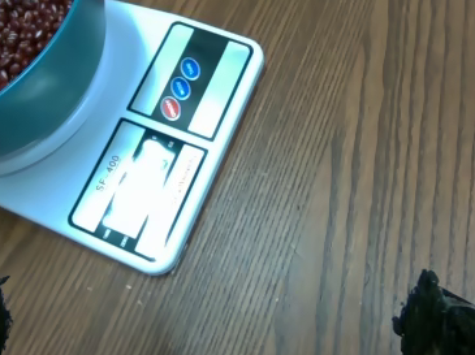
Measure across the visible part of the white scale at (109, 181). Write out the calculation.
Physical size ≈ 15.1 cm
Opposite edges: (48, 228), (147, 7)
Apparent size = √((147 − 48)² + (228 − 7)²) = 242 px
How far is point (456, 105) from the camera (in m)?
0.240
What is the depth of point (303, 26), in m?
0.278
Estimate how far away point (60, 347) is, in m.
0.224
